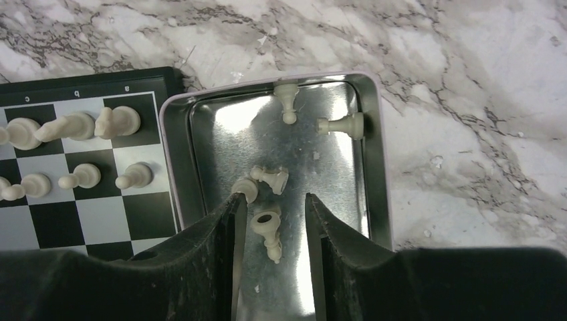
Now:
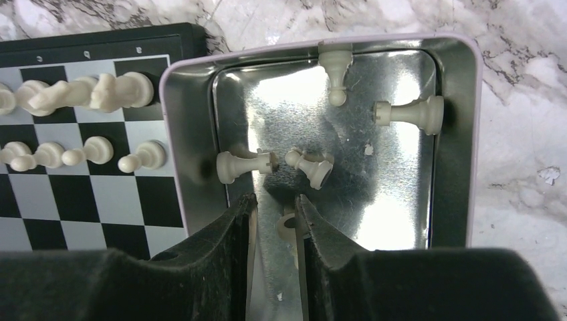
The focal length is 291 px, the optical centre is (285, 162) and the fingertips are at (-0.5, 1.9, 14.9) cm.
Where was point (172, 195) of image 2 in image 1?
[160, 209]
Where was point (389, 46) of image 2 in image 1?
[323, 80]
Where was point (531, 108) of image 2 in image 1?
[419, 117]
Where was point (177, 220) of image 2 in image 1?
[163, 231]
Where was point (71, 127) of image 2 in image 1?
[57, 158]
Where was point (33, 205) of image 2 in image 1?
[10, 235]
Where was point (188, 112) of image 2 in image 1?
[176, 135]
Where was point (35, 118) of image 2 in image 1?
[18, 153]
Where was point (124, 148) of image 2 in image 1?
[112, 172]
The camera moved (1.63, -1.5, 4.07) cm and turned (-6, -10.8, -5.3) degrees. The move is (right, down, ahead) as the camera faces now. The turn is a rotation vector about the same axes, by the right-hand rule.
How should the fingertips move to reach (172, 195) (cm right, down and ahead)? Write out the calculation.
In image 1: (160, 209)
Lens distortion: small
Corrected for the turn = (160, 209) rotated by (6, 10.8, 5.3) degrees = (219, 168)
Parallax in x = 219 − 172 = 47 px
Pixels from centre = 219 − 285 = -66 px
Depth = (focal length × move right − pixels from centre × move ahead) ÷ parallax = (291 × 1.63 − (-66) × 4.07) ÷ 47 = (474.33 − (-268.62)) ÷ 47 = 742.95 ÷ 47 = 15.8 cm
Right of the camera = (x − centre x) × depth ÷ focal length = (172 − 285) × 15.8 ÷ 291 = -6.1 cm
Down from the camera = (y − centre y) × depth ÷ focal length = (195 − 162) × 15.8 ÷ 291 = 1.8 cm
Offset = (right, down, depth) − fingertips = (-6.1, 1.8, 15.8) − (-0.5, 1.9, 14.9) = (-5.6, -0.1, 0.9) cm
Would the fingertips close on that exact spot? no
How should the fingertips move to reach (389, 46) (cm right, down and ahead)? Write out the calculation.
In image 1: (323, 80)
Lens distortion: small
Corrected for the turn = (323, 80) rotated by (6, 10.8, 5.3) degrees = (393, 48)
Parallax in x = 393 − 389 = 4 px, too small to triangulate
Depth ≈ 12.9 cm
Right of the camera = (x − centre x) × depth ÷ focal length = (389 − 285) × 12.9 ÷ 291 = 4.6 cm
Down from the camera = (y − centre y) × depth ÷ focal length = (46 − 162) × 12.9 ÷ 291 = -5.1 cm
Offset = (right, down, depth) − fingertips = (4.6, -5.1, 12.9) − (-0.5, 1.9, 14.9) = (5.1, -7.0, -2.0) cm
Would the fingertips close on that exact spot? no
